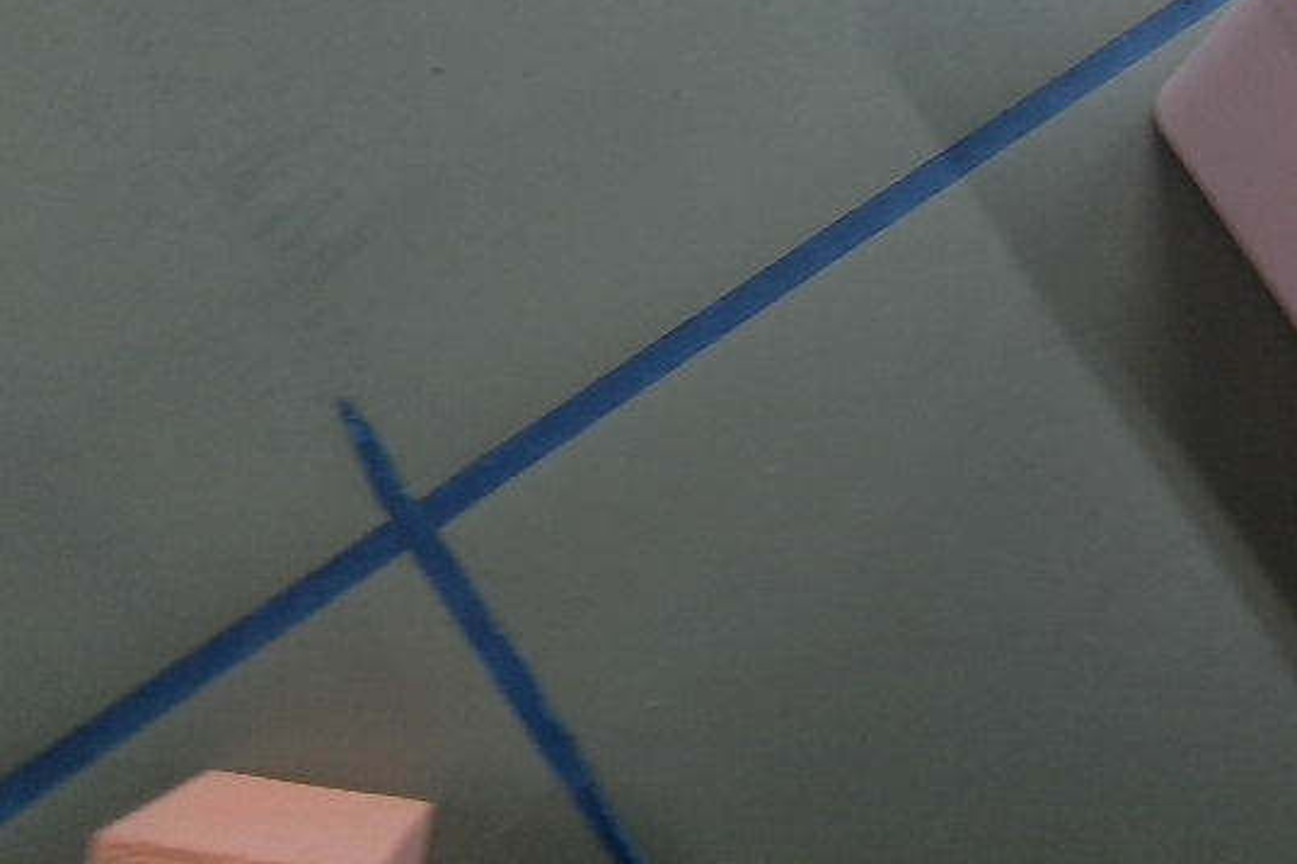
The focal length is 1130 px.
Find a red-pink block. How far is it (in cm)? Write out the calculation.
Pixel: (223, 816)
Opposite edges: (127, 818), (429, 818)
Apparent span = 429 - 127 = 302 px
True span ≈ 7.0 cm
Distance from the camera = focal length × true span / apparent span = 1130 × 7.0 / 302 = 26.2 cm
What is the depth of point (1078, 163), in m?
0.354
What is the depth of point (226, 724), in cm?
30.0
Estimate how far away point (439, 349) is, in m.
0.325
